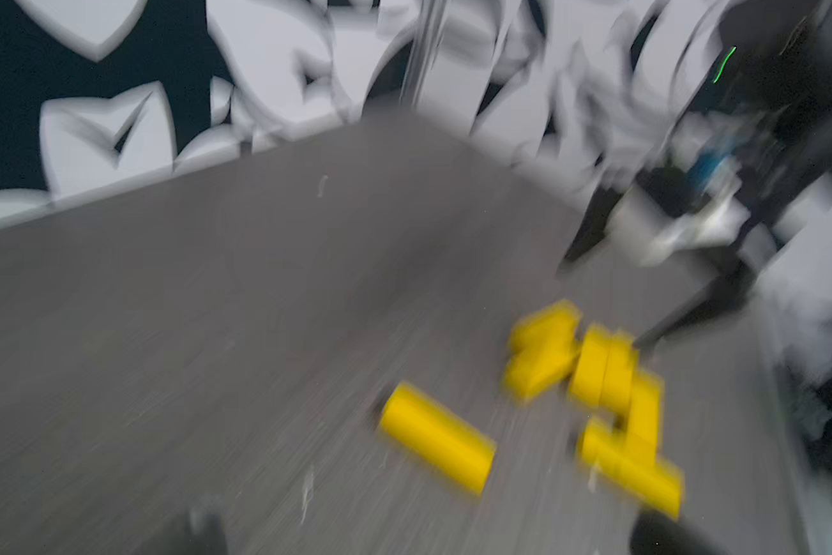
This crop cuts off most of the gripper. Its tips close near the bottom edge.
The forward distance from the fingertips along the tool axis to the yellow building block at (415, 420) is 18.5cm.
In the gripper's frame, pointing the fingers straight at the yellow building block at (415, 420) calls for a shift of 0.2cm left and 13.9cm down.
